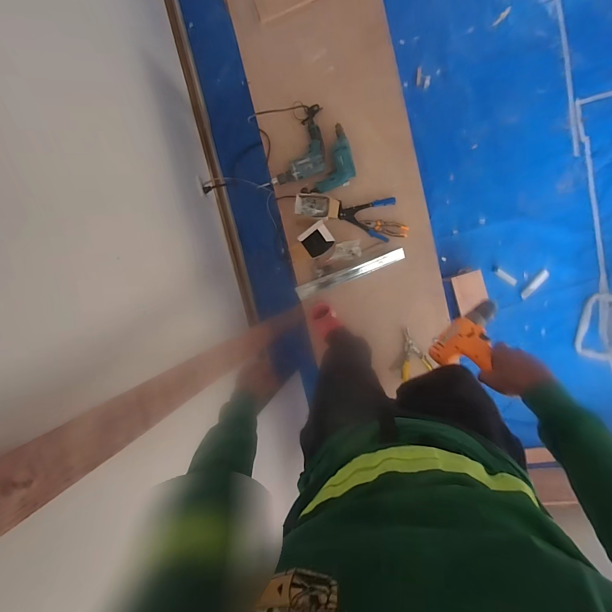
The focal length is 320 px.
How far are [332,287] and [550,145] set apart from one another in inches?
61.04

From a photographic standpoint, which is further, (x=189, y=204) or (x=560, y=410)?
(x=189, y=204)

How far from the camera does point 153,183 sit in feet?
4.776

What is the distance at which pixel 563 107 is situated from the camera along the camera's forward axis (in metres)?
1.755

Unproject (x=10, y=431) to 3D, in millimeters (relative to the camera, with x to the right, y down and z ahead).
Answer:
(-605, 258, 647)

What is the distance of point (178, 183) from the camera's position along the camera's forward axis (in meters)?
1.559

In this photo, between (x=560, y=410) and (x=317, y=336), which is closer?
(x=560, y=410)

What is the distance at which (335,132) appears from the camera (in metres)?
1.252

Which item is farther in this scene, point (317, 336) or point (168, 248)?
point (168, 248)

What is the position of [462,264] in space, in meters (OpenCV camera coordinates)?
(0.944, -0.249, 1.904)

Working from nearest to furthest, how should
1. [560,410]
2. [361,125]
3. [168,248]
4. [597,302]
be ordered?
[560,410] → [361,125] → [168,248] → [597,302]

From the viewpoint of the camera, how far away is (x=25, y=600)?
45.2 cm

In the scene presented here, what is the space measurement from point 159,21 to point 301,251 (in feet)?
4.615

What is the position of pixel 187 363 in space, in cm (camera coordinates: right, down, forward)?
(-32.8, 15.8, 87.4)

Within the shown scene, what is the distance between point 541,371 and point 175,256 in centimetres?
153.4

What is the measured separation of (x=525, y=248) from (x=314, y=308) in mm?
1380

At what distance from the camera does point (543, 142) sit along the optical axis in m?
1.763

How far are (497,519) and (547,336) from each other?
2025mm

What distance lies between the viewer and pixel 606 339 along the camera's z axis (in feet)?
5.910

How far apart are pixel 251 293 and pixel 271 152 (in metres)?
0.961

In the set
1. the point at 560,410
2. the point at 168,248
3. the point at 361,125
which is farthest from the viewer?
the point at 168,248

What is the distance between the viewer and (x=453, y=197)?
1.888 metres

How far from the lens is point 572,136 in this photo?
177.7 centimetres
